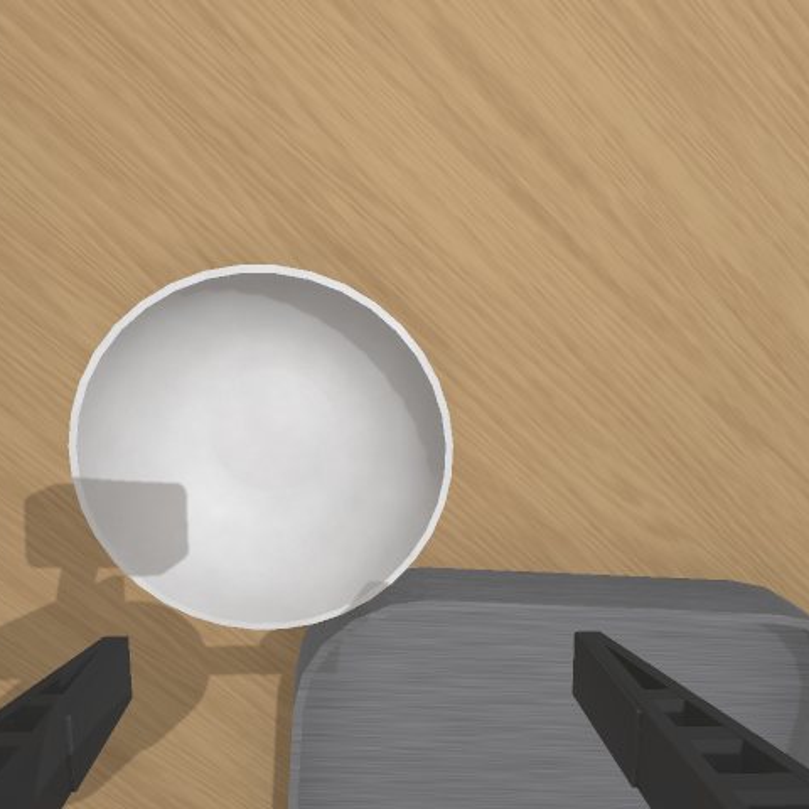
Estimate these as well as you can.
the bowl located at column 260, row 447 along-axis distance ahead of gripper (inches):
5.7
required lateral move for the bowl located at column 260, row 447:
left
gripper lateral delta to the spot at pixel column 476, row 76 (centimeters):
right by 5.5
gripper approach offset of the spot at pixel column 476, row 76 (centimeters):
13.3
